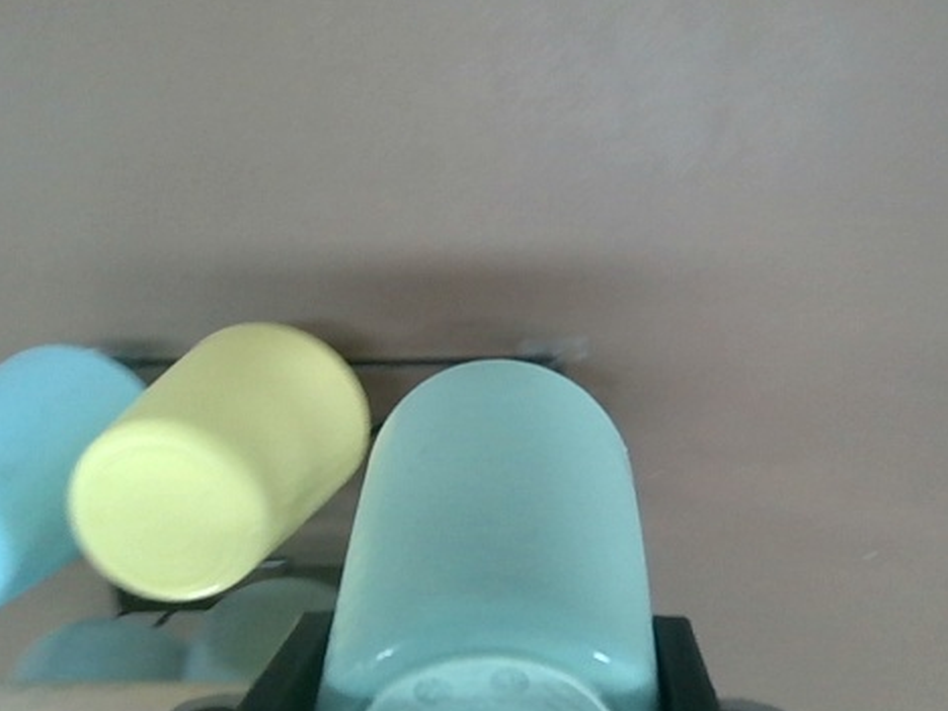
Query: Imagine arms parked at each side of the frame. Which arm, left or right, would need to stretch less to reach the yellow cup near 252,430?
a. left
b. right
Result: a
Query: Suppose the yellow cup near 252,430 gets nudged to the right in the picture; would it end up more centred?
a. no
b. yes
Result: b
